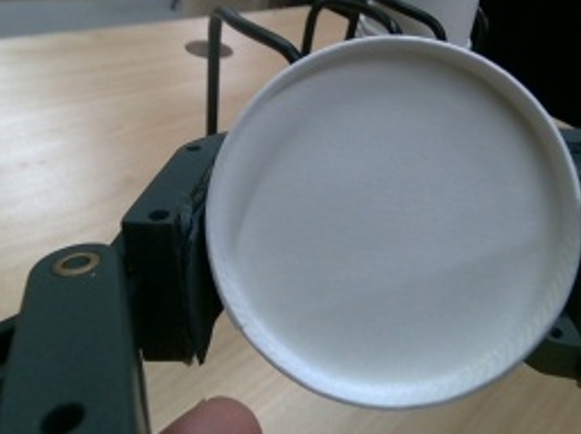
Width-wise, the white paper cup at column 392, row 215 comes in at 6.0cm.
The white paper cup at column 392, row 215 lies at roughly 8.3cm from the camera.
